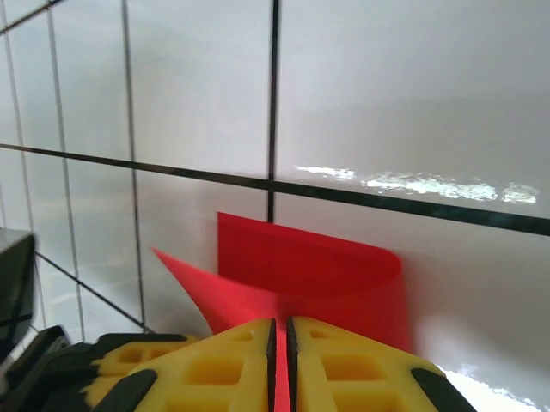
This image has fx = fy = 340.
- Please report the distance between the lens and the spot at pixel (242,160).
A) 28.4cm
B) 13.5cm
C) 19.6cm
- B)
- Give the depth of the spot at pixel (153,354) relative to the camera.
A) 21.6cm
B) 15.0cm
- B)
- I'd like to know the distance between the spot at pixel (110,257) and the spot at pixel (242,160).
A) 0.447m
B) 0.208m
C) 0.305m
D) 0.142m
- D)
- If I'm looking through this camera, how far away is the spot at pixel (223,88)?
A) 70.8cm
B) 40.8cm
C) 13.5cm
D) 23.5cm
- C)
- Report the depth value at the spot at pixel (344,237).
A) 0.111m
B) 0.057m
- A)
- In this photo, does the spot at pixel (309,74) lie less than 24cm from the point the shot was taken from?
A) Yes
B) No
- A)
